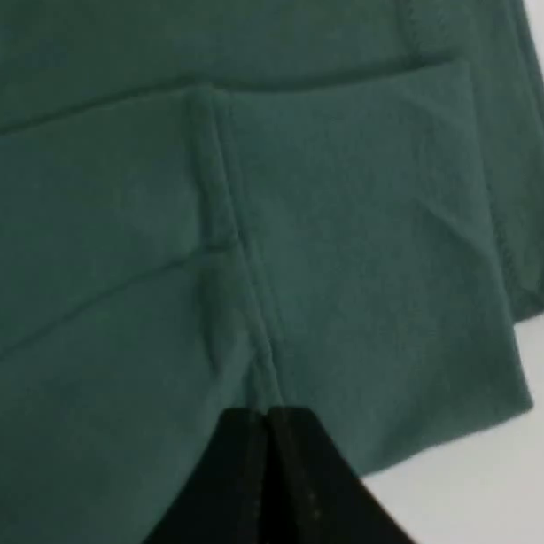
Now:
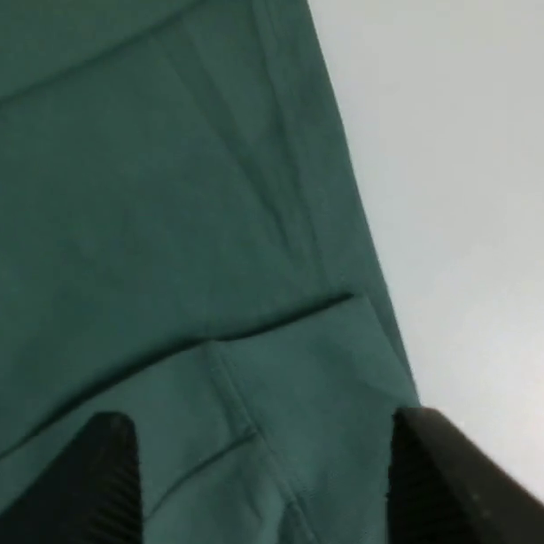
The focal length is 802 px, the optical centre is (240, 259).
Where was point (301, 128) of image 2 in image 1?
out of view
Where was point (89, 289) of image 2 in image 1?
out of view
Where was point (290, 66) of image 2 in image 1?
out of view
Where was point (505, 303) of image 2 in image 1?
out of view
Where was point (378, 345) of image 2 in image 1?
out of view
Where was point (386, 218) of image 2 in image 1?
out of view
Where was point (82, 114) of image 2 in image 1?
out of view
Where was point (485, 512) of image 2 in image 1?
on the gripper
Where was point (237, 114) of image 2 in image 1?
out of view
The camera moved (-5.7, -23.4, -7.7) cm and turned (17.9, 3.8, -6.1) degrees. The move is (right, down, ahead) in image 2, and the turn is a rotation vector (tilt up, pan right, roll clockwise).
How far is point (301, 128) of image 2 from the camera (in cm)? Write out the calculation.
Match in image 1: out of view, so can't triangulate
Depth by eye ≈ 29.1 cm
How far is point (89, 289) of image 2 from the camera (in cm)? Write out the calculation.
Match in image 1: out of view, so can't triangulate
Depth by eye ≈ 28.3 cm
